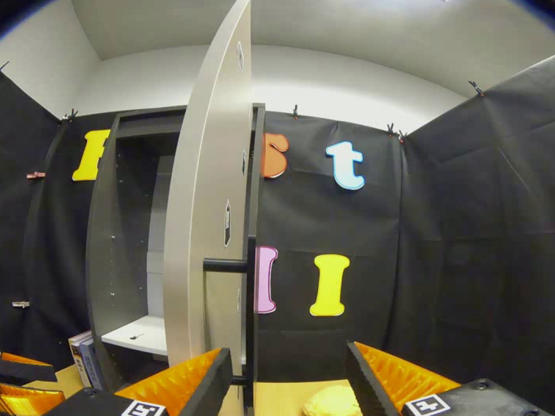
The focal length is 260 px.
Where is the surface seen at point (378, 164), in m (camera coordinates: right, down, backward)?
(0.486, -0.249, -1.135)

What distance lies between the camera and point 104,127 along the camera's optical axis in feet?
3.195

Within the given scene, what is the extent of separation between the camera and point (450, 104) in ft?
4.587

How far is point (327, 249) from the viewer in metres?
1.020

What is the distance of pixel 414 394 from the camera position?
6.3cm

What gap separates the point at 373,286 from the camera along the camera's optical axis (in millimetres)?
990

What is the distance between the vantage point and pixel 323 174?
1.099 meters

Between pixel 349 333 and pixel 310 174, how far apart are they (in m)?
0.817

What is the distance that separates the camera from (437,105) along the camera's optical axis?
136.9cm

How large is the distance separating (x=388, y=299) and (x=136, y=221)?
105.7cm

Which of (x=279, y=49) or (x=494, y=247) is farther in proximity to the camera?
(x=279, y=49)

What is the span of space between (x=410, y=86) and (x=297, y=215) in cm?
137.2

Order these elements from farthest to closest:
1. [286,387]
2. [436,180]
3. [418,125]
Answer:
[418,125]
[436,180]
[286,387]

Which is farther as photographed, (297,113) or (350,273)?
(297,113)

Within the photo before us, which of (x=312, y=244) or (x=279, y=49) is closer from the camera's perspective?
(x=312, y=244)

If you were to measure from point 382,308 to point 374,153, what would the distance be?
0.834 meters

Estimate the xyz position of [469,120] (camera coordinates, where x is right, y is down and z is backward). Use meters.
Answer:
(0.725, -0.409, -0.702)

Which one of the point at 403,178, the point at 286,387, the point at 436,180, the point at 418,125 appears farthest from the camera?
the point at 418,125

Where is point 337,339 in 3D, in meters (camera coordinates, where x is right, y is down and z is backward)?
(0.260, 0.637, -0.924)

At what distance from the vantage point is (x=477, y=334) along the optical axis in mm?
510

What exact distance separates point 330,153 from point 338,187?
18.9 centimetres

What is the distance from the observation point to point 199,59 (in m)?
1.357

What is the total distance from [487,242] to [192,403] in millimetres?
880
